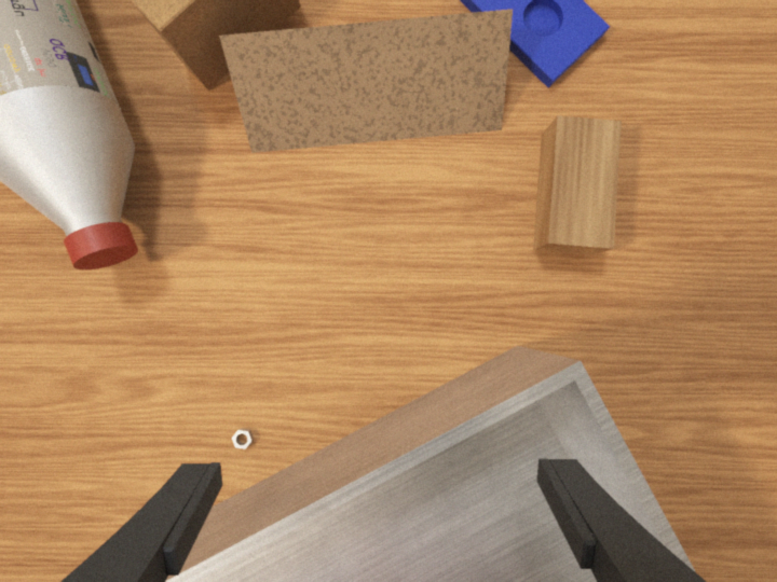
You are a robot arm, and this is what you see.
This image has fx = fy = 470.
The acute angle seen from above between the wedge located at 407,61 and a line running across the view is 5 degrees.
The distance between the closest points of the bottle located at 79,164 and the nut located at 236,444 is 11.1 cm.
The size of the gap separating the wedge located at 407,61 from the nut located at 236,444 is 15.9 cm.
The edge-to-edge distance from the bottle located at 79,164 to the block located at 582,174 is 21.3 cm.
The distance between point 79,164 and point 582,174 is 25.0 cm.
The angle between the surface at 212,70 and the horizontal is 90 degrees.
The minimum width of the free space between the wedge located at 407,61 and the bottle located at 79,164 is 5.8 cm.
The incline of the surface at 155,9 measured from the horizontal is 0 degrees.
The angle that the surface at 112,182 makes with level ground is 78 degrees.
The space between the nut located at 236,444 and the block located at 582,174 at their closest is 19.2 cm.
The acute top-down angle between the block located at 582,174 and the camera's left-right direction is 85 degrees.
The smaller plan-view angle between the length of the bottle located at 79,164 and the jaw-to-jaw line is 67 degrees.
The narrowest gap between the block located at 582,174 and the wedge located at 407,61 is 2.3 cm.
